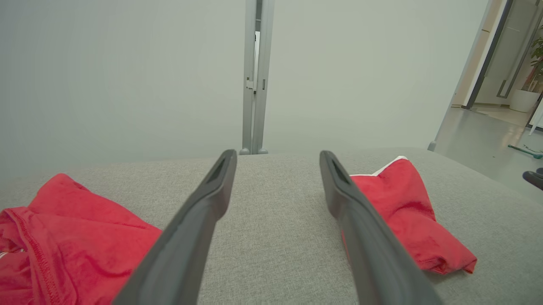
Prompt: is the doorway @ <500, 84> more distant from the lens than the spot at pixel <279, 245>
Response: Yep

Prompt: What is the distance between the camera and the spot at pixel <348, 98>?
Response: Around 82.1cm.

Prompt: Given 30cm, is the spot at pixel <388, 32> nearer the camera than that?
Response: Nope

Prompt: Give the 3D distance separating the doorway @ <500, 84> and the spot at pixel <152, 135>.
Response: Around 477.9cm, point to point.

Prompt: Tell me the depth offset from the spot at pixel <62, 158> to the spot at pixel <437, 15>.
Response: About 14.8cm further away.

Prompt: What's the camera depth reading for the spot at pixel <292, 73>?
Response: Roughly 72.1cm.

